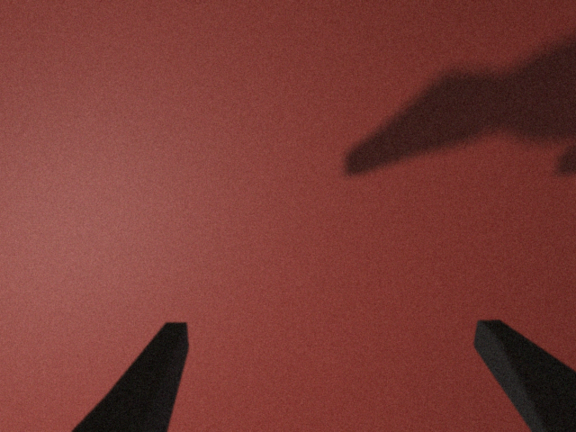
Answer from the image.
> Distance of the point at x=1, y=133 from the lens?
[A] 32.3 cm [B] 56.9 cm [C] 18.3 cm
C
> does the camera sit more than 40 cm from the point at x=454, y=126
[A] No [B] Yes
A
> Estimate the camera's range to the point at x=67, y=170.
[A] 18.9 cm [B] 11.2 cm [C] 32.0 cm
A
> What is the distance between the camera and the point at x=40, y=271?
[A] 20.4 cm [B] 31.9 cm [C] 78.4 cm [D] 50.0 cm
A
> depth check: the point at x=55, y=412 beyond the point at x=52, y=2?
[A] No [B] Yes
B
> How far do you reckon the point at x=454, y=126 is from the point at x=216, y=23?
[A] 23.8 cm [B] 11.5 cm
B
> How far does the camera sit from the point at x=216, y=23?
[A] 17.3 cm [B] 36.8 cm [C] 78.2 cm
A
